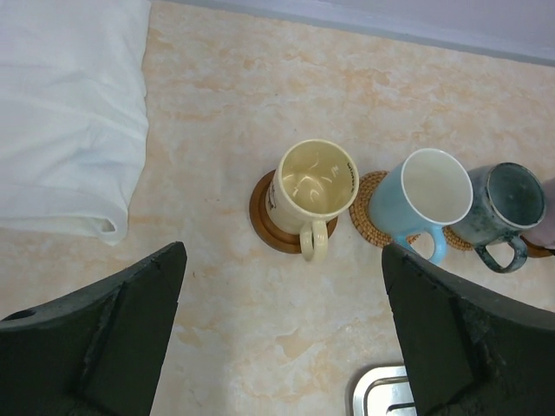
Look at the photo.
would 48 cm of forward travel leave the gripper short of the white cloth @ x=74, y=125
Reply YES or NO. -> NO
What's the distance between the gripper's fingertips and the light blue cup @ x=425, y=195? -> 30.7 cm
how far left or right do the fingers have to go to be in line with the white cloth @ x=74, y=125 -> Left: 23.5 cm
